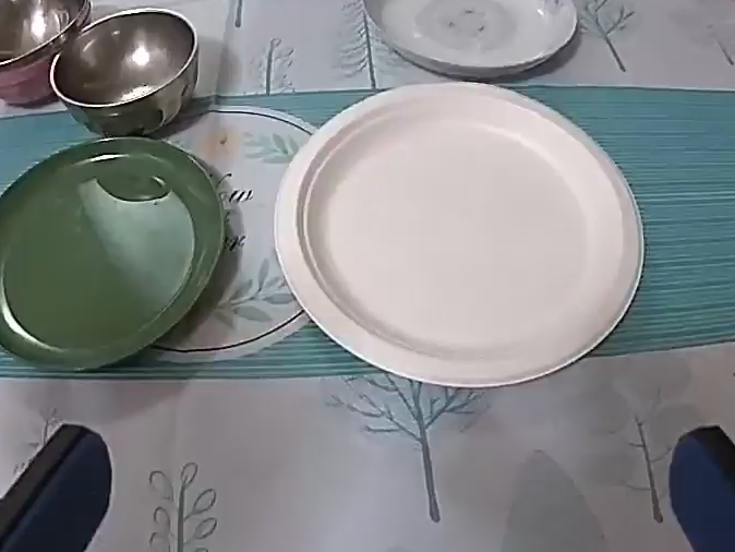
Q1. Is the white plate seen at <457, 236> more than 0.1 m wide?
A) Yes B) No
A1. A

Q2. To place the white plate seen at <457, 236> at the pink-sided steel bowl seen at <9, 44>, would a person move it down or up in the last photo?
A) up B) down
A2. A

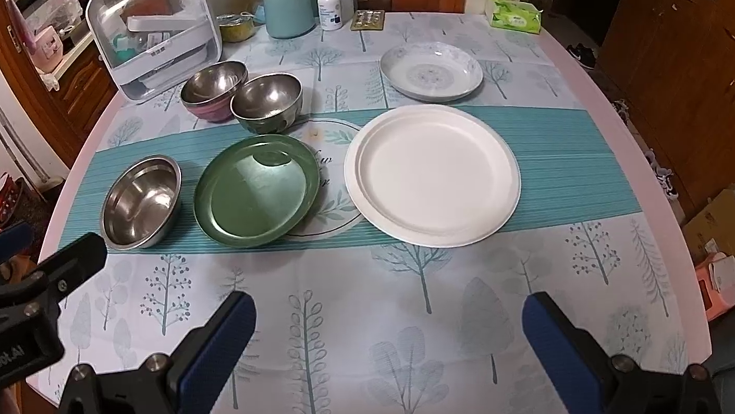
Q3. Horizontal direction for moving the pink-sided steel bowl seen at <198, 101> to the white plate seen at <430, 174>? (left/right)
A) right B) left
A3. A

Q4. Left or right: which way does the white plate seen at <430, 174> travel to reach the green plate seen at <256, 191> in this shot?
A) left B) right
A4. A

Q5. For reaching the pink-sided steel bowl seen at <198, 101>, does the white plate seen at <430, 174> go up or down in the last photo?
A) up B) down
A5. A

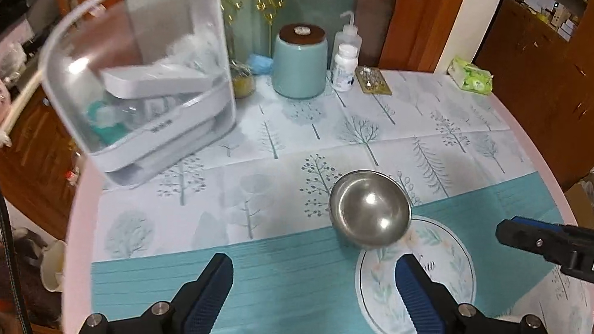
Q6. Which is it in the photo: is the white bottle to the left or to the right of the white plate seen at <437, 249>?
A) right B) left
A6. B

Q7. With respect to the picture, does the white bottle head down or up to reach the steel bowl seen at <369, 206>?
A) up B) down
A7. B

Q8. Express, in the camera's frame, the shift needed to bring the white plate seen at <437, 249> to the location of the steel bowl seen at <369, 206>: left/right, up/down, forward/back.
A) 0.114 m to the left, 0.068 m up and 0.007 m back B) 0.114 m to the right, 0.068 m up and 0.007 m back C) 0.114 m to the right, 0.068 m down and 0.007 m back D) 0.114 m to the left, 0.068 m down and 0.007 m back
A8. A

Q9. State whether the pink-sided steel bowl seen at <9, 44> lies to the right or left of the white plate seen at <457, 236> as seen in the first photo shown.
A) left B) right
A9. A

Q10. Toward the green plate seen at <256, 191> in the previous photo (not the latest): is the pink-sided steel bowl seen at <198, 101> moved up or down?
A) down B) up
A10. A

